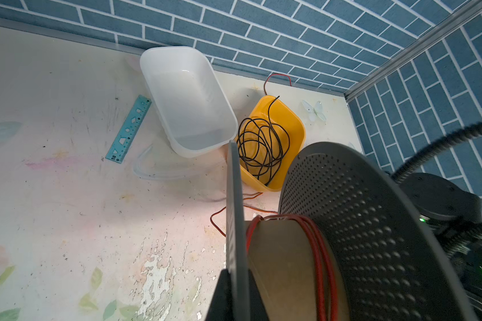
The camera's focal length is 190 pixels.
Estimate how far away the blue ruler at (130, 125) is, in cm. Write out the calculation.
Physical span ≈ 15.6 cm
Opposite edges: (112, 161), (145, 97)
Apparent span = √((145 − 112)² + (161 − 97)²) = 72 px
Depth = focal length × physical span ÷ apparent span = 190 × 15.6 ÷ 72 = 41.2 cm
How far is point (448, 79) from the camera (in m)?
0.591
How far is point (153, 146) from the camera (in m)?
0.425
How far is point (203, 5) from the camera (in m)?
0.433
